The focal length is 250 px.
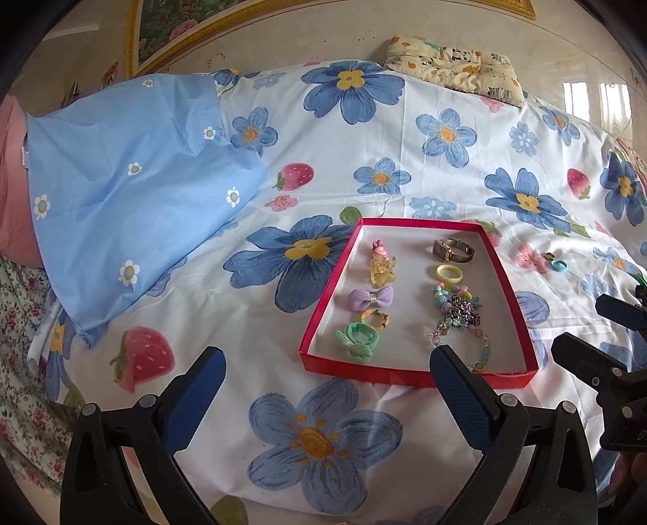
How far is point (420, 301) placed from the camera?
27.5 centimetres

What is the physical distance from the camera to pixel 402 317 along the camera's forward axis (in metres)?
0.260

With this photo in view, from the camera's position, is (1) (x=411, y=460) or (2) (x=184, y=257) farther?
(2) (x=184, y=257)

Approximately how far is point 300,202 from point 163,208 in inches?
12.88

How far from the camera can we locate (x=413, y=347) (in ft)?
0.731

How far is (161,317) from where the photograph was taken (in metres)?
0.301

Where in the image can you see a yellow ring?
(449,274)

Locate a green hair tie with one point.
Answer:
[358, 342]

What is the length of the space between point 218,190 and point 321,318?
44.6 centimetres

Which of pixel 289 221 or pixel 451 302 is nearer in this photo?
pixel 451 302

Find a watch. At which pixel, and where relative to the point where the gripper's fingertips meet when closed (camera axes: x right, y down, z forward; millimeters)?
[452,250], offset (192, -75, 219)

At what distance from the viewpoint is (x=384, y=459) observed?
5.81 inches

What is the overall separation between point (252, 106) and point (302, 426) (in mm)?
803

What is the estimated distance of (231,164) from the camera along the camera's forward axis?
57.7cm

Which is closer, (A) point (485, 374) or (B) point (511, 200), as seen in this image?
(A) point (485, 374)

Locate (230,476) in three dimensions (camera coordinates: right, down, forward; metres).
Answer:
(-0.088, 0.182, 0.159)

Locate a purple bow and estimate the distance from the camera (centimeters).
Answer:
[371,298], 26.6 centimeters

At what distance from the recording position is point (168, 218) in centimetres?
41.9

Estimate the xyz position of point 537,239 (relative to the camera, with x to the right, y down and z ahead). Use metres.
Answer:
(0.423, -0.076, 0.367)

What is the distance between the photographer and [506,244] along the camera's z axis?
15.17 inches

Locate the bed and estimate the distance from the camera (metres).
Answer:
(404,133), 0.554 metres

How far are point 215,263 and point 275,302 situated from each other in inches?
6.23
